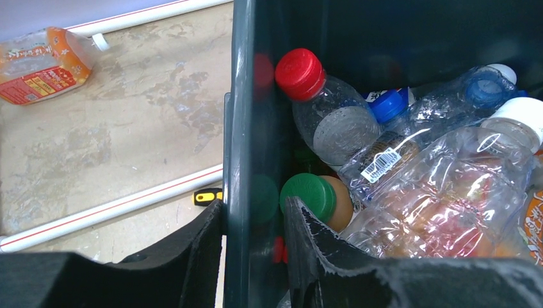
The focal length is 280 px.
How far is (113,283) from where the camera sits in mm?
41

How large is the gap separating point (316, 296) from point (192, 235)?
4.3 centimetres

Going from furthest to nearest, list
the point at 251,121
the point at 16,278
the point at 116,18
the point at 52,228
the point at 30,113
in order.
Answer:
the point at 116,18 → the point at 30,113 → the point at 52,228 → the point at 251,121 → the point at 16,278

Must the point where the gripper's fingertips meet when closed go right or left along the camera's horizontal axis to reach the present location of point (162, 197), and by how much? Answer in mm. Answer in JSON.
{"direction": "left", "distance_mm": 177}

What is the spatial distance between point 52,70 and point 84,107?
7.7cm

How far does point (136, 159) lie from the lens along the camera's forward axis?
19.09 inches

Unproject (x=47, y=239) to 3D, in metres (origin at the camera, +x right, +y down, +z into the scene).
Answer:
(-0.354, 0.131, 0.424)

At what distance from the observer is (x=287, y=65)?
0.190 meters

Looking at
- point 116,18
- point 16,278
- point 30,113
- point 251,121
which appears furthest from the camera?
point 116,18

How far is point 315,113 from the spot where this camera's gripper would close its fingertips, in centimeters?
9.1

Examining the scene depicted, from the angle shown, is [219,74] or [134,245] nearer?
[134,245]

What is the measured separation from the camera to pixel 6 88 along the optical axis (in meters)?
0.453

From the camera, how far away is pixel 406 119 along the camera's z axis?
247mm

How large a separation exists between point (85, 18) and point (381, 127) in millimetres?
615

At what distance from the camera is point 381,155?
8.84 inches

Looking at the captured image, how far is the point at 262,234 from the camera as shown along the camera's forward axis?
0.147m

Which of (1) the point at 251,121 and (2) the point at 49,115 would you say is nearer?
(1) the point at 251,121

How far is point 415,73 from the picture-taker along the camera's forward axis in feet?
0.866

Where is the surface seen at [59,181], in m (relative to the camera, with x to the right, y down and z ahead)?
(-0.368, 0.044, 0.466)

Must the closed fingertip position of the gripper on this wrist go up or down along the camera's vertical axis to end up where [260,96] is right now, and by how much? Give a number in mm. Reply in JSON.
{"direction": "up", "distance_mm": 56}

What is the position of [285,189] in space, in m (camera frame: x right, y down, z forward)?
(0.008, 0.025, 0.205)

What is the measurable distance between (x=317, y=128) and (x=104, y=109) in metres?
0.468

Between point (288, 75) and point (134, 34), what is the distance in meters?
0.528

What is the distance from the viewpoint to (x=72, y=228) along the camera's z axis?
42.6 centimetres

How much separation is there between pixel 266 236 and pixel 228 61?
47.7 centimetres

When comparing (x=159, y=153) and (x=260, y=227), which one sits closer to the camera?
(x=260, y=227)

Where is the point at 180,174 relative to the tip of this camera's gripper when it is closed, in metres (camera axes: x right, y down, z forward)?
(-0.158, 0.010, 0.332)
